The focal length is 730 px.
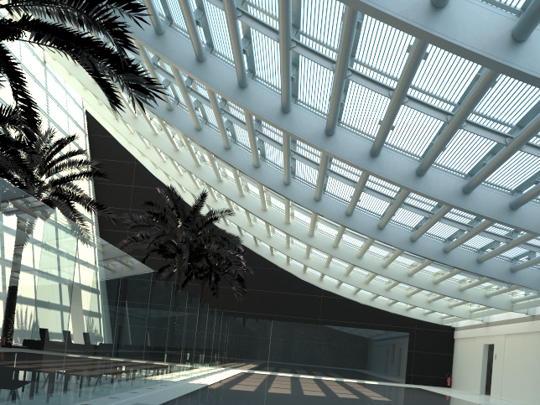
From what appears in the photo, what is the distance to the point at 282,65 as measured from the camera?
12284 millimetres

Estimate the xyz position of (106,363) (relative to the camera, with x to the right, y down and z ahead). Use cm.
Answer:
(-290, 285, 1286)

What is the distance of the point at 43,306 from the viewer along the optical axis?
31.1ft

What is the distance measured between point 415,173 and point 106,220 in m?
27.9

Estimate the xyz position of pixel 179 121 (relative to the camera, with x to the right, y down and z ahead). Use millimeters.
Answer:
(-2497, -2194, 20878)

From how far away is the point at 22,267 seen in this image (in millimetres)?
8698

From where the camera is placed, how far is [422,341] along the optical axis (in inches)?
1487

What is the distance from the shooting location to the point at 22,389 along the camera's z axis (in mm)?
8854

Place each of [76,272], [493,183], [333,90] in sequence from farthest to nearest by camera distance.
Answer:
[493,183]
[333,90]
[76,272]

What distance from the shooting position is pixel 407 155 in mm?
14353

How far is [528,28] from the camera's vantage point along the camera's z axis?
7.91 metres

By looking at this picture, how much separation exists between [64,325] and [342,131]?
262 inches

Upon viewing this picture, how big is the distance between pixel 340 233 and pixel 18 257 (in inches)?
609

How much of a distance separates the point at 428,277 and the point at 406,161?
492 inches

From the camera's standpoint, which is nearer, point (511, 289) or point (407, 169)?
point (407, 169)

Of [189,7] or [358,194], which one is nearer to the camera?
[189,7]

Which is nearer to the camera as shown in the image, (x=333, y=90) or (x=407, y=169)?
(x=333, y=90)

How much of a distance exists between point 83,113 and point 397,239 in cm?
2475

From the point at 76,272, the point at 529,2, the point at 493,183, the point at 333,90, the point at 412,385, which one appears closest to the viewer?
the point at 529,2

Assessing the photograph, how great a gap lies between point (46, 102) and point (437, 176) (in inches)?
935

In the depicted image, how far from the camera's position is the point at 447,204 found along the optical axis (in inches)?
557

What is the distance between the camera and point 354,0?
8.41 meters

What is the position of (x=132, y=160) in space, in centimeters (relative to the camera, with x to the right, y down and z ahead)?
(-734, -215, 4018)
